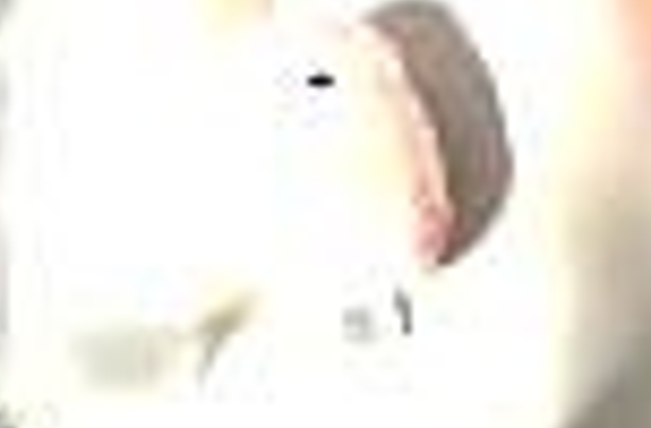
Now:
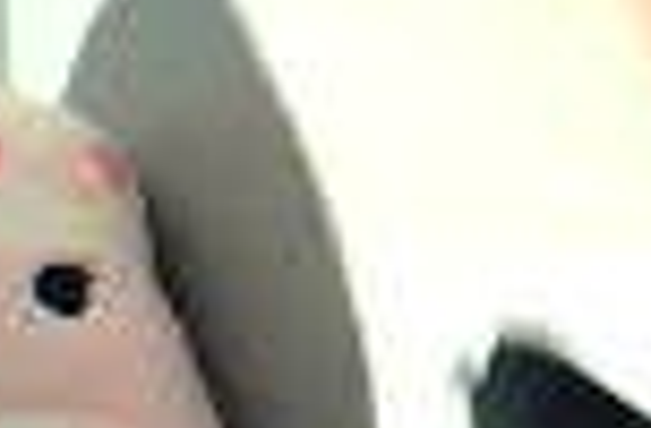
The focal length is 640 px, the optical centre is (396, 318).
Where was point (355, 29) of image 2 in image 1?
[515, 27]
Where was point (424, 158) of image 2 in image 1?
[540, 68]
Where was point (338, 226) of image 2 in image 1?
[502, 95]
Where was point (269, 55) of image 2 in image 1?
[475, 35]
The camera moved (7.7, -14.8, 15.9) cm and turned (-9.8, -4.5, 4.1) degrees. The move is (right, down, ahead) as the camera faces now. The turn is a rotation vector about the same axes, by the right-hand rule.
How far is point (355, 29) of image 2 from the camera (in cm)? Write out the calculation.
In image 1: (515, 27)
Lens distortion: too large to triangulate
Estimated depth ≈ 10.8 cm
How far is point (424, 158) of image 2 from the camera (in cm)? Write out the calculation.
In image 1: (540, 68)
Lens distortion: too large to triangulate
Estimated depth ≈ 10.5 cm
